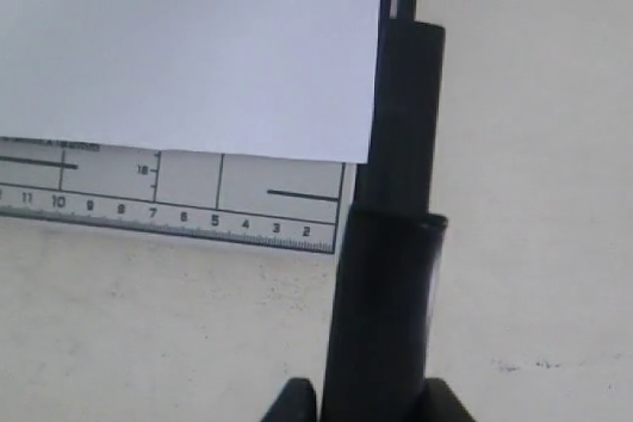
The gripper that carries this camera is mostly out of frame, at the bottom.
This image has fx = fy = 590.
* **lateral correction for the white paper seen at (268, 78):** Left
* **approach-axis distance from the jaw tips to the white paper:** 102 mm
